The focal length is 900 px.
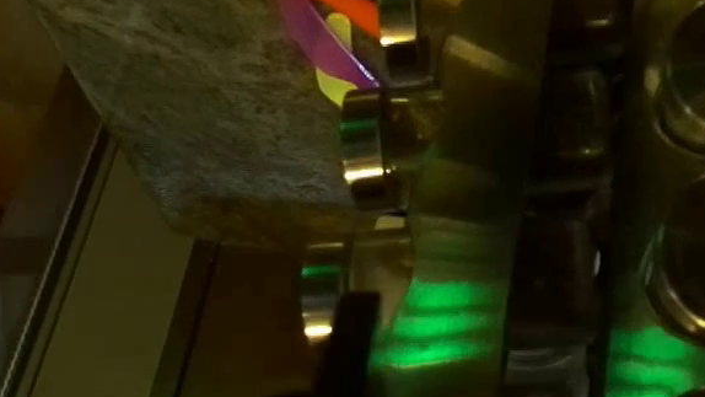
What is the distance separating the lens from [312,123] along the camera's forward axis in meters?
0.561

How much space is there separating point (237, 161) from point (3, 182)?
2.709 m

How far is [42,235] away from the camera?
0.836m

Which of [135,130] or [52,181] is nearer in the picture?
[135,130]

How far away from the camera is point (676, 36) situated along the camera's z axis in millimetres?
252

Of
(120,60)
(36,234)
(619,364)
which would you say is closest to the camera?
(619,364)

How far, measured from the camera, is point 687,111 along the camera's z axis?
242 millimetres

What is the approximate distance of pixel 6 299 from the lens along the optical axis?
2.670 ft

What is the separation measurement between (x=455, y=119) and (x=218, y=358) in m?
0.477

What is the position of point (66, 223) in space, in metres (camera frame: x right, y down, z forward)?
(-0.251, 0.023, 0.836)

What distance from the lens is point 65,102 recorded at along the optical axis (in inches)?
35.75

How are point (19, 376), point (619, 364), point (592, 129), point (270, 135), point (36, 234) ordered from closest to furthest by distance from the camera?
1. point (619, 364)
2. point (592, 129)
3. point (270, 135)
4. point (19, 376)
5. point (36, 234)

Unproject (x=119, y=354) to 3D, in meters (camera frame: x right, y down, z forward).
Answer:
(-0.187, 0.127, 0.754)

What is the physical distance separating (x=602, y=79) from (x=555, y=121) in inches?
0.93

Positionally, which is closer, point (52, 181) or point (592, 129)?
point (592, 129)

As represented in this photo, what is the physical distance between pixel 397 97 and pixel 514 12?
49mm

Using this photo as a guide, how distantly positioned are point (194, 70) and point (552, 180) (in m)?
0.292

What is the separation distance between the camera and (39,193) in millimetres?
862

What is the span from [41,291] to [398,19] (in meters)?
0.577

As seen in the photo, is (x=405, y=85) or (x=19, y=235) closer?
(x=405, y=85)

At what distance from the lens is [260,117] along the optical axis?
0.568m

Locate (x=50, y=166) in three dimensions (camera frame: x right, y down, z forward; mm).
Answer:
(-276, -29, 875)

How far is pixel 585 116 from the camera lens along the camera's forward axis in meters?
0.297
